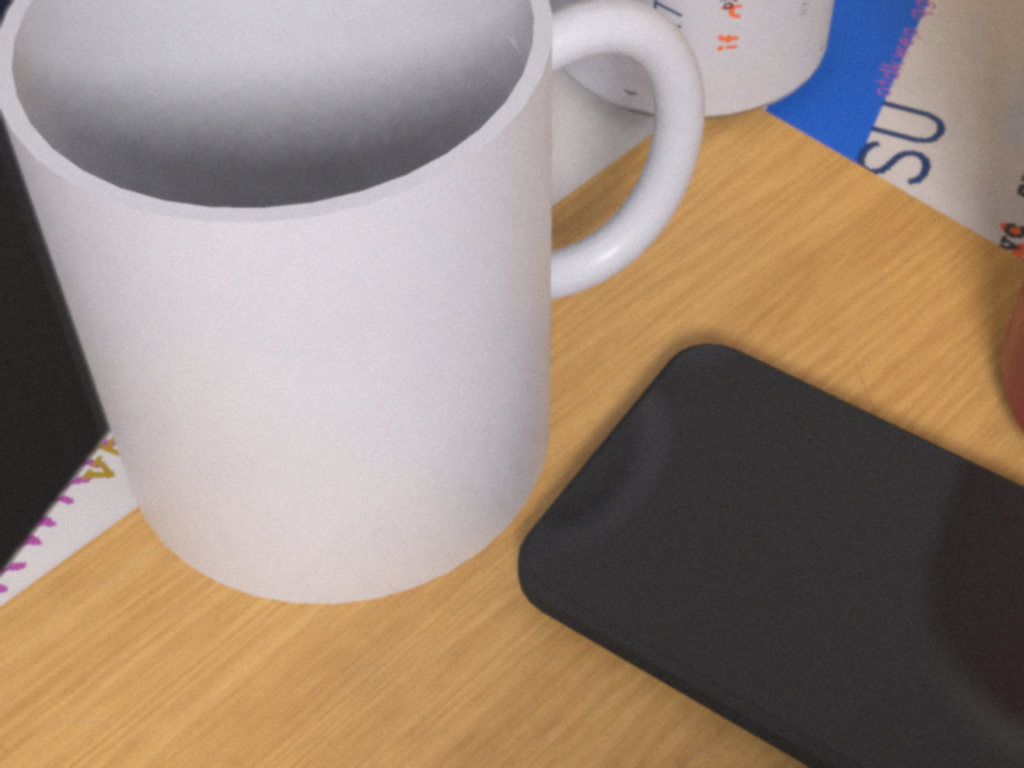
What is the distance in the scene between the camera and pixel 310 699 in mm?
292

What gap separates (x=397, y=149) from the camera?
328mm

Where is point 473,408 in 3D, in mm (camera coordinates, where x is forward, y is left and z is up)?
(278, 7, -4)

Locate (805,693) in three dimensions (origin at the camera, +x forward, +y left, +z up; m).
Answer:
(0.282, -0.053, -0.056)

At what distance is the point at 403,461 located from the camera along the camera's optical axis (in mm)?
277

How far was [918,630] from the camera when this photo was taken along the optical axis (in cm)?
29.0

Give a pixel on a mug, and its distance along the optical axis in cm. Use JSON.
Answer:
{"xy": [337, 319], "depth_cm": 24.4}

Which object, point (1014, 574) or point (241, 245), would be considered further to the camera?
point (1014, 574)

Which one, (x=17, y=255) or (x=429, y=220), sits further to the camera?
(x=17, y=255)

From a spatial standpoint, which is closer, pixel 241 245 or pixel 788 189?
pixel 241 245

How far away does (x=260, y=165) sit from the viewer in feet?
1.08

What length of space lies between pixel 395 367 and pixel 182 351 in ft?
0.11

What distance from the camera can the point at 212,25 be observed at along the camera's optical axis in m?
0.30

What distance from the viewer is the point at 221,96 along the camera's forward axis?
0.31 m

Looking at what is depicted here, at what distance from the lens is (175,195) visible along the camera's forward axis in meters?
0.32

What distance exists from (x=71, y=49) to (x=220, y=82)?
4.0 cm

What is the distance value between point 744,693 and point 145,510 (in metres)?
0.12
